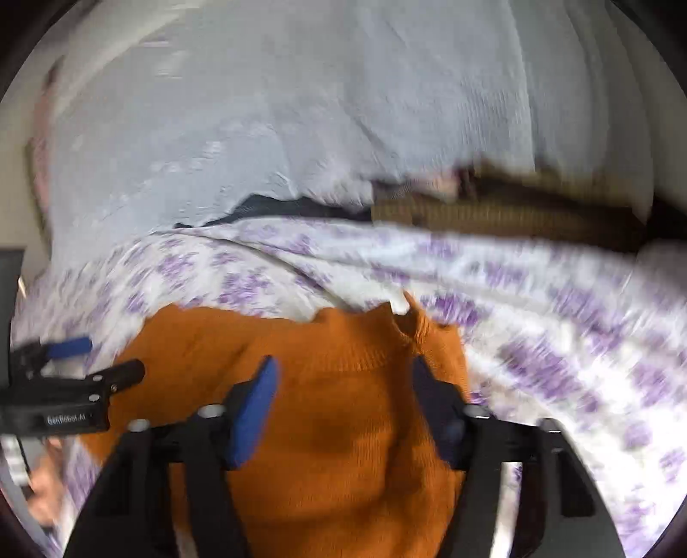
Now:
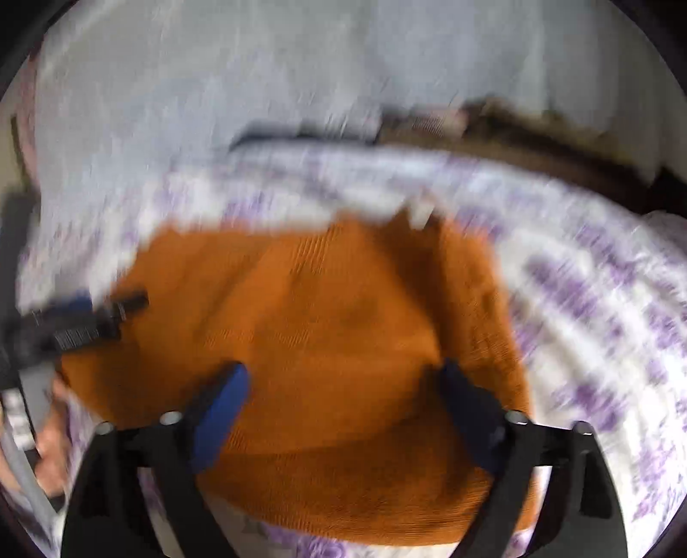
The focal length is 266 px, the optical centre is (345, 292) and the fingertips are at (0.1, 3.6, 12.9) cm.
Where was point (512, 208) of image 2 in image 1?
[494, 287]
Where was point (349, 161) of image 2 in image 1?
[340, 239]
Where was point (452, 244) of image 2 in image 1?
[429, 338]
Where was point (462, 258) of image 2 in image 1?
[437, 350]
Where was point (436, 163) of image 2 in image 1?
[421, 243]
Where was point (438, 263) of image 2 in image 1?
[413, 358]
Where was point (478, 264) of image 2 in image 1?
[452, 356]
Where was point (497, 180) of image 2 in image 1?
[480, 258]
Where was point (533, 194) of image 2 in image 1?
[518, 266]
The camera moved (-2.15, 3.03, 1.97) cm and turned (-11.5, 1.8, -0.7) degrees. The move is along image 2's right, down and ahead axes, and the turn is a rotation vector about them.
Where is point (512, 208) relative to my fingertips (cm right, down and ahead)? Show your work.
In image 1: (494, 287)
Lens distortion: too large to triangulate
Estimated depth ~ 19.0 cm
Right of the camera ~ 14.6 cm
Down from the camera ~ -7.3 cm
Offset = (right, down, depth) - fingertips = (14.6, -7.3, 19.0) - (0.1, 3.6, 12.9) = (14.5, -10.9, 6.1) cm
Would closing now pinch that exact spot? no
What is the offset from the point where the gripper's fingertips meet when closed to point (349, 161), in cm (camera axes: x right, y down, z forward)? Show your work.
In image 1: (340, 239)
Lens distortion: too large to triangulate
Estimated depth ~ 26.3 cm
Right of the camera ~ 0.4 cm
Down from the camera ~ -14.2 cm
Offset = (right, down, depth) - fingertips = (0.4, -14.2, 26.3) - (0.1, 3.6, 12.9) = (0.3, -17.8, 13.4) cm
Would closing now pinch that exact spot? no
